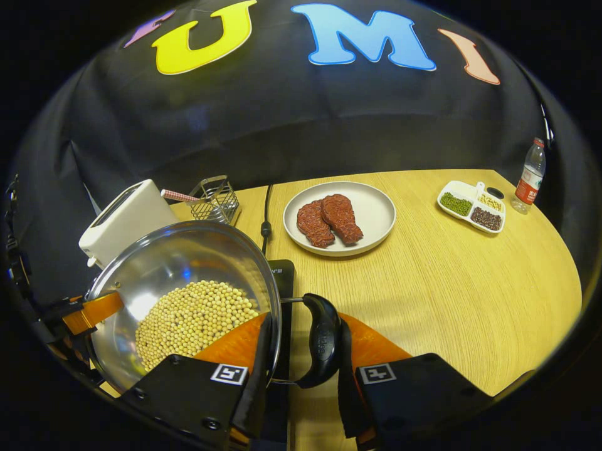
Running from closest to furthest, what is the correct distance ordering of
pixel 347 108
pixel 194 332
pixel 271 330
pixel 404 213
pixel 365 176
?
pixel 271 330
pixel 194 332
pixel 404 213
pixel 347 108
pixel 365 176

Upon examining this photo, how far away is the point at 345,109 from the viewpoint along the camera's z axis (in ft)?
1.39

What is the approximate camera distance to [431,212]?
1.158 feet

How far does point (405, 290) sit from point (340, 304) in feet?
0.31

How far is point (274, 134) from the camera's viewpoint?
0.48m

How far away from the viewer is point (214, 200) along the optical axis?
1.265 feet

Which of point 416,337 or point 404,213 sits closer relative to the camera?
point 416,337

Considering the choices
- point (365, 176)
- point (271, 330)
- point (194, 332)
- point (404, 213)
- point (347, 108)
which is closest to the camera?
point (271, 330)

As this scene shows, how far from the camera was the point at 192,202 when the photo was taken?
36.0 cm

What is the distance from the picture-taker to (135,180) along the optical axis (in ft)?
1.62

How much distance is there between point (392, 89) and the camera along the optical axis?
0.36m

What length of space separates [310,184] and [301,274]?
1.006 ft

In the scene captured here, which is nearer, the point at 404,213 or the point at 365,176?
the point at 404,213

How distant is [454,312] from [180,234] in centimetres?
37.8

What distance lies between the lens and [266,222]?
14.80 inches

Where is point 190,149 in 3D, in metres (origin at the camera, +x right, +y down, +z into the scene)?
(-0.328, -0.260, 0.497)

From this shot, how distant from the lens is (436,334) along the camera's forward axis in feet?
0.57

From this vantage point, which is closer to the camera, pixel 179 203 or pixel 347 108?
pixel 347 108

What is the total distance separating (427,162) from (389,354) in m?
0.61

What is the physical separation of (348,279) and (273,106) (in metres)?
0.48

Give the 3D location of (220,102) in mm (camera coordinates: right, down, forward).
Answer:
(-212, -370, 405)

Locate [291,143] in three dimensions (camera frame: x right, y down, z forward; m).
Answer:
(-0.026, -0.250, 0.497)

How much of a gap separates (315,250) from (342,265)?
52 mm
